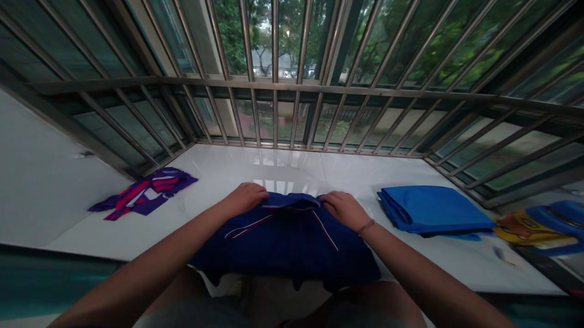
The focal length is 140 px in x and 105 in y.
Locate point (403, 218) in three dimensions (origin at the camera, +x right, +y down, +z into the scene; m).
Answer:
(0.368, 0.249, 0.448)

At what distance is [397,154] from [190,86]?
121.3cm

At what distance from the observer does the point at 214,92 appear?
27.74 inches

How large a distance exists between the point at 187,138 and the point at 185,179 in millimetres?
407

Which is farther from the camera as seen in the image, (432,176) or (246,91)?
(432,176)

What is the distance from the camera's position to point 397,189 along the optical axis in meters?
0.521

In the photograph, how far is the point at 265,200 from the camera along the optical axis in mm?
488

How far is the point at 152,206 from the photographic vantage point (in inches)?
19.72

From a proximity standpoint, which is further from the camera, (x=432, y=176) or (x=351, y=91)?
(x=432, y=176)

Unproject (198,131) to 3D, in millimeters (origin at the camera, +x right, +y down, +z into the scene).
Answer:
(-568, -234, 900)

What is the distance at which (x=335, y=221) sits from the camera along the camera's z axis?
0.436 m

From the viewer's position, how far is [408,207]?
0.457 meters

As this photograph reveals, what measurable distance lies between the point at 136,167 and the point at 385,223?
1.049m

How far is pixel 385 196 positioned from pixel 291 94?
714 millimetres

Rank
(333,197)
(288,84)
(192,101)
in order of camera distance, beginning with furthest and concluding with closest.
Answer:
(192,101) → (288,84) → (333,197)

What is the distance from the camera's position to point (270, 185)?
1.276m

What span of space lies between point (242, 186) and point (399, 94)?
30.39 inches

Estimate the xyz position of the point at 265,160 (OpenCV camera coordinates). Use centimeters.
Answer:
(-15.6, 1.1, 101.0)

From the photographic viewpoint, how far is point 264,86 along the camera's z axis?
593mm

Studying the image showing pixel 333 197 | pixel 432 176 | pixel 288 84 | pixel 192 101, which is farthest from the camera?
pixel 432 176

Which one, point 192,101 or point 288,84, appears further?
point 192,101

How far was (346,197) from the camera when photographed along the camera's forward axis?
1.348 ft

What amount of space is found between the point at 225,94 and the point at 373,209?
0.976 metres
